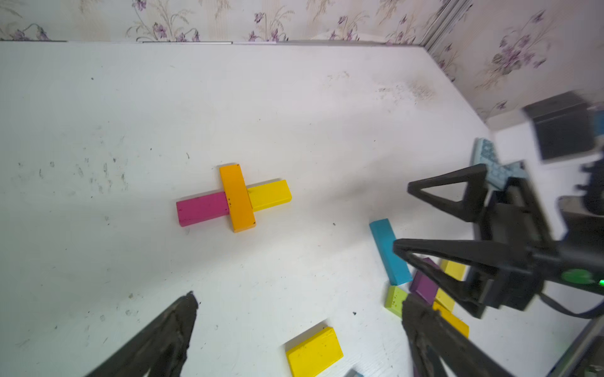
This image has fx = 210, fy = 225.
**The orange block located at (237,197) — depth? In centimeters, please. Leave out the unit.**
29.2

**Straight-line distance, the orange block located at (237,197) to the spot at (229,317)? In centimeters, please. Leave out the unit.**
13.6

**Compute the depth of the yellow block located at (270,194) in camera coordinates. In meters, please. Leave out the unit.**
0.308

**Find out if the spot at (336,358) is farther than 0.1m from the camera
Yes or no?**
Yes

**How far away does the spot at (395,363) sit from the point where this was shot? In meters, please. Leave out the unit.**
0.270

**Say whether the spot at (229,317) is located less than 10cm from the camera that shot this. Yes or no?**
No

